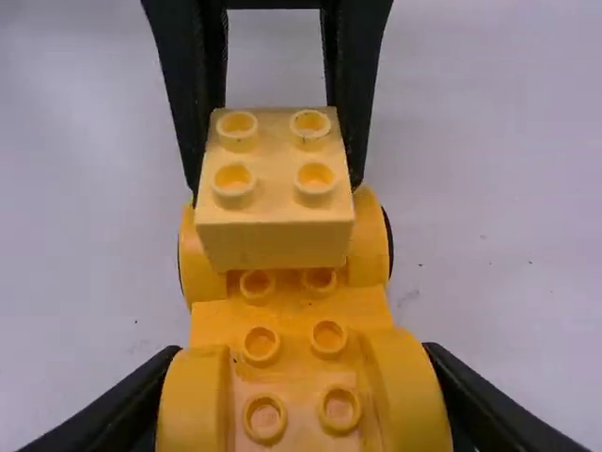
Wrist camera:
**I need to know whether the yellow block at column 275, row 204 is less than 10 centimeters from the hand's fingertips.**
yes

